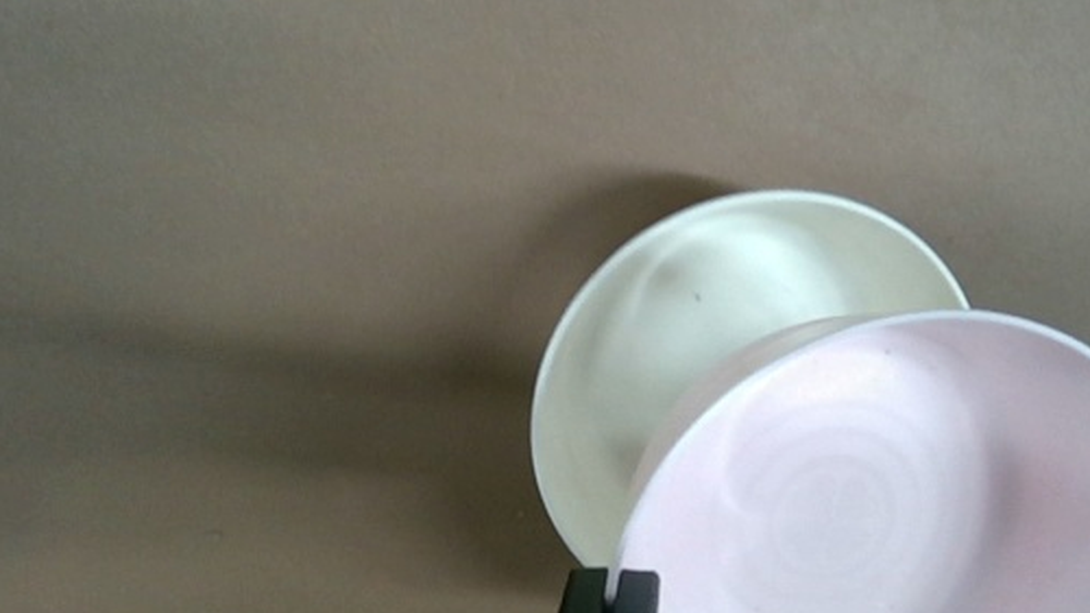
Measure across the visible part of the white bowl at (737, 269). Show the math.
Actual size ≈ 11.1 cm
Edges: (535, 463), (880, 212)
Size in pixels = √((880 - 535)² + (463 - 212)²) = 427 px
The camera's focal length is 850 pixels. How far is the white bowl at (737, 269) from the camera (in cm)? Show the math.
Distance = focal length × actual size / size in pixels = 850 × 11.1 / 427 = 22.1 cm
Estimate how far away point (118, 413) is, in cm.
22.7
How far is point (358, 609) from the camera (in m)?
0.257
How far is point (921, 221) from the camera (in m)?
0.251
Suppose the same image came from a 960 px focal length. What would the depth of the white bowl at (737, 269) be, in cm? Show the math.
Distance = focal length × actual size / size in pixels = 960 × 11.1 / 427 = 25.0 cm
